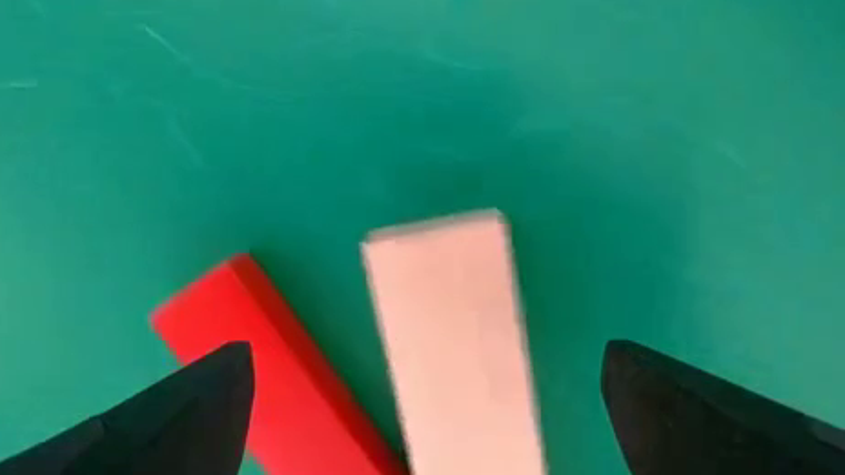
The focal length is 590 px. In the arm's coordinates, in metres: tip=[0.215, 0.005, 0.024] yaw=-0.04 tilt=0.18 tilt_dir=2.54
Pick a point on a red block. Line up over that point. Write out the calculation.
Red block: pixel (335, 470)
Where the gripper would land: (427, 340)
Gap right in the image ≈ -0.021 m
Gap up in the image ≈ -0.039 m
Image right, in the arm's axes = (cos(yaw), sin(yaw)) = (cos(-0.04), sin(-0.04)) = (0.999, -0.040)
Image up, in the arm's axes = (-sin(yaw), cos(yaw)) = (0.040, 0.999)
Move = gap right × image right + gap up × image up = -0.021 × (0.999, -0.040) + (-0.039) × (0.040, 0.999) = (-0.023, -0.038) m
Target = tip + move = (0.215, 0.005) + (-0.023, -0.038) = (0.192, -0.033) m
Distance to move = √((-0.023)² + (-0.038)²) = 0.044 m
Lined up before moving (within 0.02 m)? 0.044 ≥ 0.02, so no
